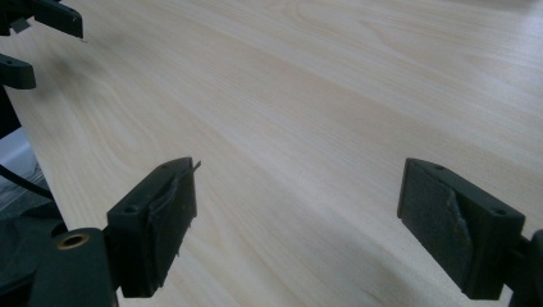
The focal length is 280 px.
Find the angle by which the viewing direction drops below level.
53°.

